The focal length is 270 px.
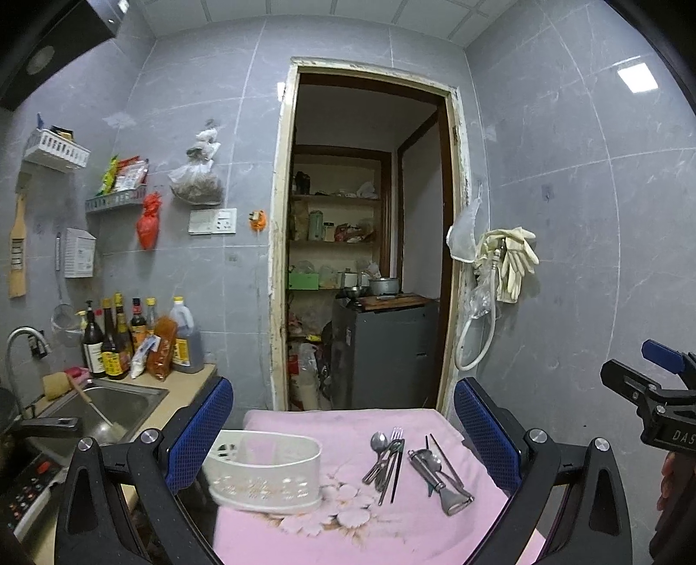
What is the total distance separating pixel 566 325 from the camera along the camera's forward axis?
0.58m

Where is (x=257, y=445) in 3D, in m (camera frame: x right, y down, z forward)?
(-0.131, 0.216, 0.350)

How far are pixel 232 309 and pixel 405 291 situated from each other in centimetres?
137.7

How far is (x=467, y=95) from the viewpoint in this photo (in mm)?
849

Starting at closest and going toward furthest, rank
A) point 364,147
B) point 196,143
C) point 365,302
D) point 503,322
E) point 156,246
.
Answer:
point 196,143, point 156,246, point 503,322, point 365,302, point 364,147

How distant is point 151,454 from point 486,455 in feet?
0.37

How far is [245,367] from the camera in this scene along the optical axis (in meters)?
0.88

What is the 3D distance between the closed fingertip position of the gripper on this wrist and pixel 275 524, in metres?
0.35

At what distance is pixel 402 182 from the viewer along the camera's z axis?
1925 mm

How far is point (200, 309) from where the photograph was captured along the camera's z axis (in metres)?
0.82

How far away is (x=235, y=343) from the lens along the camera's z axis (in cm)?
86.4

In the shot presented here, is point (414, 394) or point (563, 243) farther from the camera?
point (414, 394)

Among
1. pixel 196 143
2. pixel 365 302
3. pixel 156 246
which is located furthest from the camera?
pixel 365 302

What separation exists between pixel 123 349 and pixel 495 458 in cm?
97.1

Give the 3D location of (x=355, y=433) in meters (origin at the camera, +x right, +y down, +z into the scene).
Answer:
(0.026, 0.286, 0.539)

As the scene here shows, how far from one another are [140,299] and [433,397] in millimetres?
1291

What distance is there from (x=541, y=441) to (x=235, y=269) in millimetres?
890

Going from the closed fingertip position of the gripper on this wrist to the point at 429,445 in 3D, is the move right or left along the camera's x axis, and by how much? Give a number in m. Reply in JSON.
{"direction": "right", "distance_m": 0.184}

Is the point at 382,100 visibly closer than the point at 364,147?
Yes

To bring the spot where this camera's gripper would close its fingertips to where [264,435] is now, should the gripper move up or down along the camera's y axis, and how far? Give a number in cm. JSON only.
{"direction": "down", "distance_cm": 16.4}

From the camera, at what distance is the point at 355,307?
140.8cm

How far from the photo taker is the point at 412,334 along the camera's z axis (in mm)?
1375

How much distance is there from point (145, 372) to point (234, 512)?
0.65 m

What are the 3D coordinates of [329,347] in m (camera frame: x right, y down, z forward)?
(-0.105, 0.314, 1.866)

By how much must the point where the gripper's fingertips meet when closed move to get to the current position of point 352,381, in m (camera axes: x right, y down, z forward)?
(0.045, 0.374, 1.225)

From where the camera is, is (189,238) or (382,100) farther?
(382,100)

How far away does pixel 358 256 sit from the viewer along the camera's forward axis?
224.1 cm
